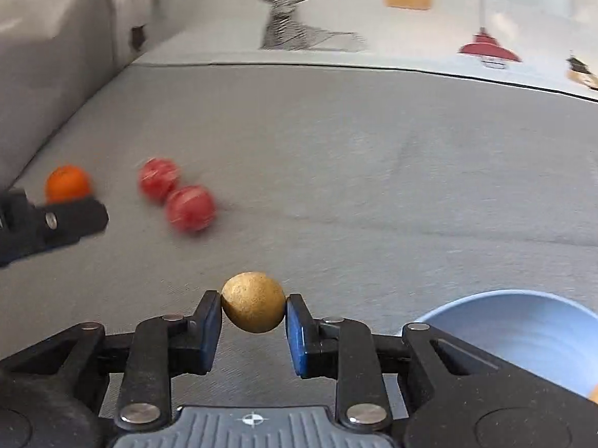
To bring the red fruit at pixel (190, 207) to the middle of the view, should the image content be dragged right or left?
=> right
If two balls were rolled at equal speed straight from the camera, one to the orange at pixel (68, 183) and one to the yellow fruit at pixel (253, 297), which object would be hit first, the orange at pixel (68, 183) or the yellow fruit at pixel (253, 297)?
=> the yellow fruit
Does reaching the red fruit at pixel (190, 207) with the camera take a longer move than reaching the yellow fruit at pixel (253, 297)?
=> yes
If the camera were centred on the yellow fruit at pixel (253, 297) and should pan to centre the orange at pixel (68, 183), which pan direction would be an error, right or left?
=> right
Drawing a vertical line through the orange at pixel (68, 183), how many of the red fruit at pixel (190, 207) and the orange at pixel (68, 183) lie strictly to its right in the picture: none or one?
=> one
